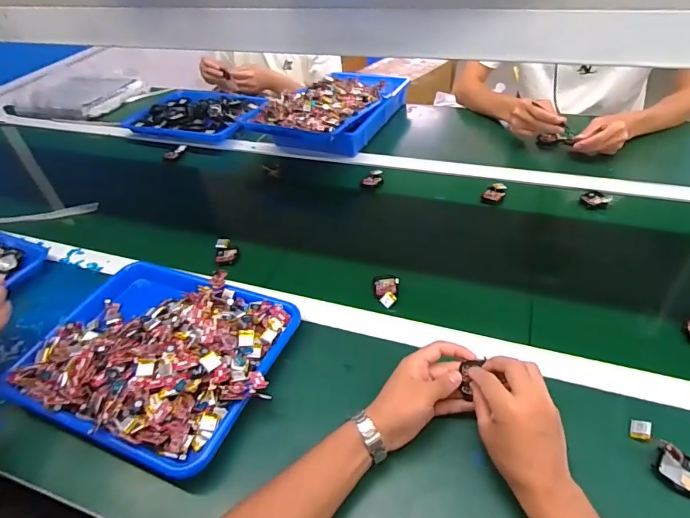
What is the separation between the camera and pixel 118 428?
0.503 meters

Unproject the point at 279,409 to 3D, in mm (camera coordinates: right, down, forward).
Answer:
(-80, 187, 550)

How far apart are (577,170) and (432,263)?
1.238ft

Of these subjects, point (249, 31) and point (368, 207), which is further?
point (368, 207)

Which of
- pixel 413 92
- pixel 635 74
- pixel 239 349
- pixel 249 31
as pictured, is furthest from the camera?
pixel 413 92

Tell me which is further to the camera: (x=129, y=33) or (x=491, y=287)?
(x=491, y=287)

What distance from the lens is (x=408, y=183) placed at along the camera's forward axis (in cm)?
85.7

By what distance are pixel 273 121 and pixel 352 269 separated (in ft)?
1.267

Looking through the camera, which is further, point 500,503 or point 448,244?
point 448,244

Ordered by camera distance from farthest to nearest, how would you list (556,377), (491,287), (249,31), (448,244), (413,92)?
(413,92) > (448,244) > (491,287) > (556,377) > (249,31)

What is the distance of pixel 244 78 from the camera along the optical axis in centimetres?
115.7

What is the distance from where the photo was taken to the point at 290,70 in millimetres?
1247

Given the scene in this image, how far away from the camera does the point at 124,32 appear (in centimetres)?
48.0

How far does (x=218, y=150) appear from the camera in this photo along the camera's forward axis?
3.498 ft

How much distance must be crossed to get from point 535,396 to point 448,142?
0.782 metres

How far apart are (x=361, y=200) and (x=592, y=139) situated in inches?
18.37

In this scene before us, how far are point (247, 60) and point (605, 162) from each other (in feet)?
3.347

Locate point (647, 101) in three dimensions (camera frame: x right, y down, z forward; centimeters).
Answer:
(74.9, -39.0, 99.8)

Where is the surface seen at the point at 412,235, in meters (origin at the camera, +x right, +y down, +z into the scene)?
(0.135, -0.046, 0.831)

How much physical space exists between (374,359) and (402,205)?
0.357m

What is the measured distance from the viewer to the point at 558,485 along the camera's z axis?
1.234 feet

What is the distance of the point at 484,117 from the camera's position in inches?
39.96

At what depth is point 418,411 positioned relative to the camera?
0.447 meters
